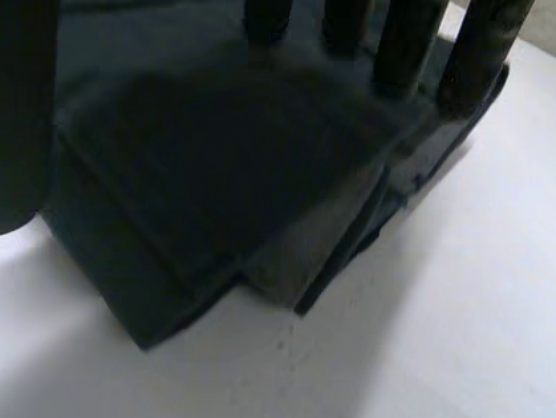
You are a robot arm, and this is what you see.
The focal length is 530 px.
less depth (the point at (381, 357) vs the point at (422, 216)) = the point at (381, 357)
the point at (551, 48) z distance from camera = 0.578 metres
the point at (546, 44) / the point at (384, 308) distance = 0.534 metres
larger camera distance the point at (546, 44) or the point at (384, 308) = the point at (546, 44)
